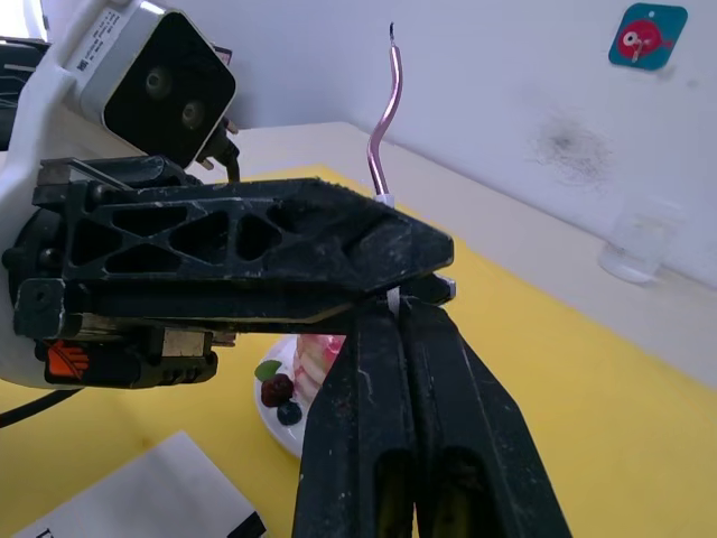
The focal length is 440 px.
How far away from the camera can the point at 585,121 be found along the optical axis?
0.633m

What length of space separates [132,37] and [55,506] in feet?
0.681

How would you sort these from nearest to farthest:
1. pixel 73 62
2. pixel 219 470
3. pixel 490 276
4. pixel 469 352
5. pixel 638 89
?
1. pixel 469 352
2. pixel 73 62
3. pixel 219 470
4. pixel 490 276
5. pixel 638 89

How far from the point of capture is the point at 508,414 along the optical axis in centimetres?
6.5

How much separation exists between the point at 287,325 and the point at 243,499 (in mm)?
147

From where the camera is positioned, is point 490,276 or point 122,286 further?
point 490,276

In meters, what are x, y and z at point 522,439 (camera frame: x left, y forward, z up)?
(-0.023, 0.061, -0.024)

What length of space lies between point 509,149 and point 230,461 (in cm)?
65.9

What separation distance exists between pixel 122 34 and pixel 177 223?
0.233 feet

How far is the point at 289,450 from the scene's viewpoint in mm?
238

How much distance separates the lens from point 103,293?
0.093 metres

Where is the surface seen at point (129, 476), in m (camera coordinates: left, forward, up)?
(0.112, 0.214, -0.103)

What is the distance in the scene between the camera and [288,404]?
0.830 ft

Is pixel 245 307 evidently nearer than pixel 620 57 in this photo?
Yes

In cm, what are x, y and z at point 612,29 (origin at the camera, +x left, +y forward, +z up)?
(-34.7, 58.3, 32.4)

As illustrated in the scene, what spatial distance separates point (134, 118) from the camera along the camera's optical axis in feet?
0.419

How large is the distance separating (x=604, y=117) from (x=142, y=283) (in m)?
0.692

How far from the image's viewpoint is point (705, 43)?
52.1 centimetres

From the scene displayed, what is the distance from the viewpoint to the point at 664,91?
55.6cm

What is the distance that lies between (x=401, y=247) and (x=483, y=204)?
643 millimetres

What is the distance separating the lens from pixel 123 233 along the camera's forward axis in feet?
0.297

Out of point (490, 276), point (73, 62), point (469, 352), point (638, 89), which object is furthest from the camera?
point (638, 89)
